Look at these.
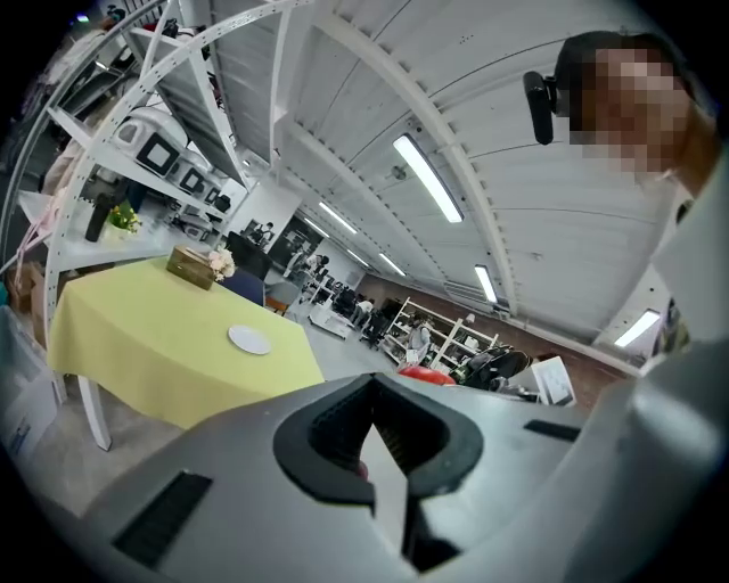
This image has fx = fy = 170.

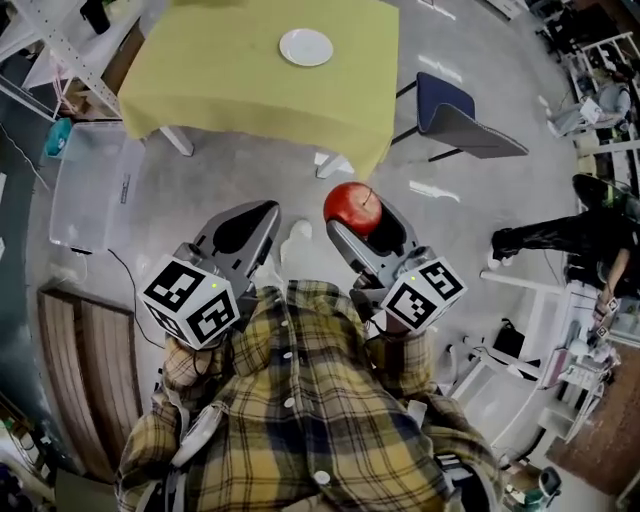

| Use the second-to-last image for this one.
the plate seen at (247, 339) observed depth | 0.50 meters |
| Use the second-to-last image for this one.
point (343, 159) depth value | 2.57 meters |
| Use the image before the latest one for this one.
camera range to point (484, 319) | 3.81 meters |
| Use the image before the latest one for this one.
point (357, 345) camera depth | 4.19 meters |
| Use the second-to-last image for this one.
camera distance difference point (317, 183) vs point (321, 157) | 1.37 meters |
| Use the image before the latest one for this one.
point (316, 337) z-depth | 3.18 meters |
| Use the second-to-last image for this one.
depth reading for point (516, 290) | 2.81 meters |
